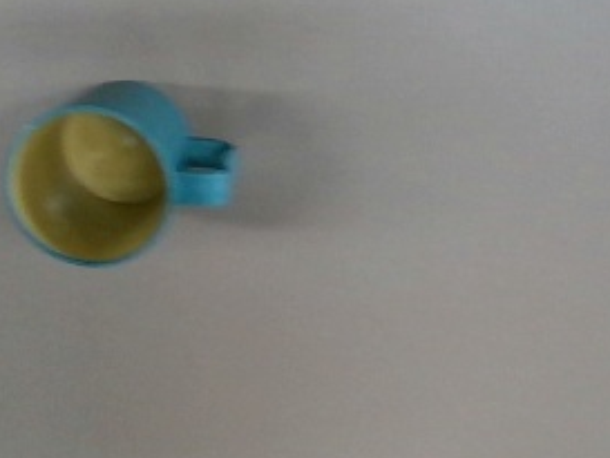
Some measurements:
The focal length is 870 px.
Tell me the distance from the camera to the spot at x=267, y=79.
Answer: 0.494 m
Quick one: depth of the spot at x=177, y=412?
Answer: 0.567 m
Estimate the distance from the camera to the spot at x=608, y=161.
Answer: 0.504 m
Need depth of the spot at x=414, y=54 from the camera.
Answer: 0.487 m
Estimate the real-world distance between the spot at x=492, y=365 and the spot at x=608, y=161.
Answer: 0.147 m
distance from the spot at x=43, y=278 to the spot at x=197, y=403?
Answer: 0.126 m
